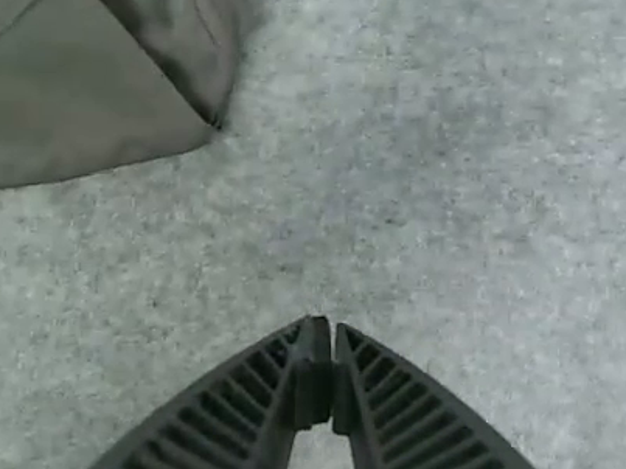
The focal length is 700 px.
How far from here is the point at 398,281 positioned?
331 mm

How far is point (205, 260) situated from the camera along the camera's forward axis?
0.309m

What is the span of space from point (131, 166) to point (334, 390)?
0.661 feet

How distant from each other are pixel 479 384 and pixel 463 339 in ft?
0.078

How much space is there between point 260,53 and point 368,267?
0.361ft

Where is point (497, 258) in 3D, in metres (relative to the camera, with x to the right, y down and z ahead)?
(0.093, 0.012, 0.345)

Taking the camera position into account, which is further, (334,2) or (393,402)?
(334,2)

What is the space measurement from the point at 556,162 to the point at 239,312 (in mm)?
180

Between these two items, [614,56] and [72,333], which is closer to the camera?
[72,333]

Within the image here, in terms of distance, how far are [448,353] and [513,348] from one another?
36mm

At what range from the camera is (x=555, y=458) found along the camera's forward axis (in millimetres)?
348

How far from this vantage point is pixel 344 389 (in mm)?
124

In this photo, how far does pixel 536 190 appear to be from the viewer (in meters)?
0.352

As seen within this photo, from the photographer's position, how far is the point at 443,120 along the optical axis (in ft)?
1.119

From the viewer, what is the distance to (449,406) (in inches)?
4.17

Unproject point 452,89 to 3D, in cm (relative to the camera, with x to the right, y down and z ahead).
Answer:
(6.9, -7.2, 34.3)

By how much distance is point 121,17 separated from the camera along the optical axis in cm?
30.5

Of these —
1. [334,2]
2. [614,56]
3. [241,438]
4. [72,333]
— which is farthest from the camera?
[614,56]

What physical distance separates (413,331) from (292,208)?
83 mm

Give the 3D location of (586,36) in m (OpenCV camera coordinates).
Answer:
(0.147, -0.107, 0.364)

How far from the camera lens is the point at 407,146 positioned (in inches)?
13.21

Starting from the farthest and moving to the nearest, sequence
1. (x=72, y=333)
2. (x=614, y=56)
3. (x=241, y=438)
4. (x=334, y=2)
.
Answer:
(x=614, y=56), (x=334, y=2), (x=72, y=333), (x=241, y=438)

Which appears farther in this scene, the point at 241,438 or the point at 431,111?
the point at 431,111
